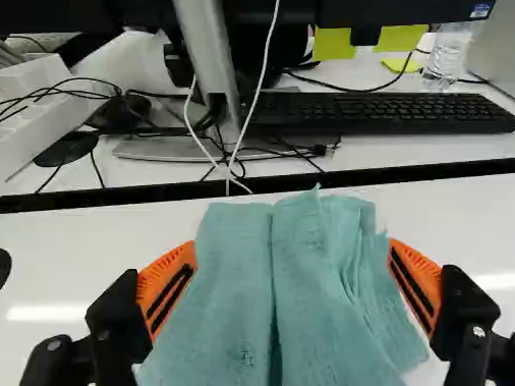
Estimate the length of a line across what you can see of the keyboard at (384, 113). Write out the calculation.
Real size ~ 41.3 cm
Edges: (253, 113), (510, 113)
Apparent size = 510 - 253 = 257 px
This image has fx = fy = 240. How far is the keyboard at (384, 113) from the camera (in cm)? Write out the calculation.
Distance from the camera = focal length * real size / apparent size = 240 * 41.3 / 257 = 38.6 cm
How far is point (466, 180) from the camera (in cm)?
32.6
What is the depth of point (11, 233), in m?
0.27
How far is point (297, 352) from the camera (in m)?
0.17
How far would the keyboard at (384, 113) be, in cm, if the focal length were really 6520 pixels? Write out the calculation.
Distance from the camera = focal length * real size / apparent size = 6520 * 41.3 / 257 = 1047.8 cm
